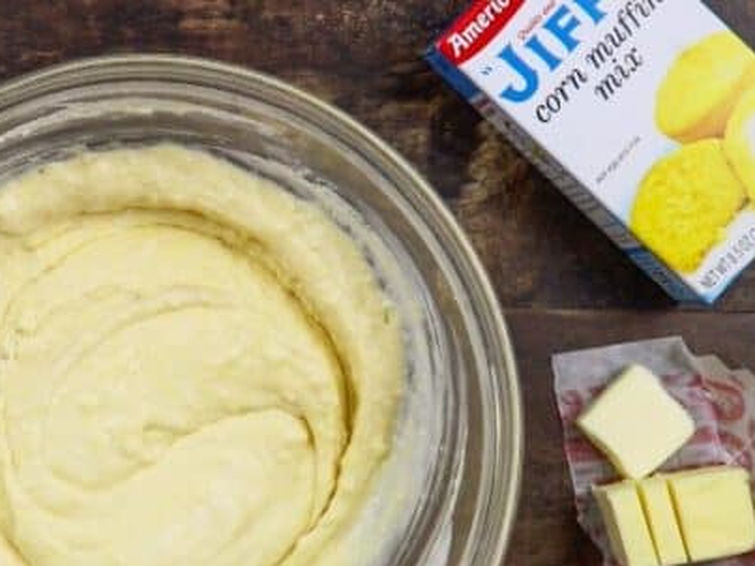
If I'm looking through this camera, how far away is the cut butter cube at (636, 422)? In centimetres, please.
Somewhere near 76.6 centimetres.
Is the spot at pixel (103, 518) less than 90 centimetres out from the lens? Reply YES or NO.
YES
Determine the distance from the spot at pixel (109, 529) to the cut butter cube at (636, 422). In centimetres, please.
21.3 centimetres
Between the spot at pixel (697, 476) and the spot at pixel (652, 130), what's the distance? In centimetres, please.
approx 13.7 centimetres
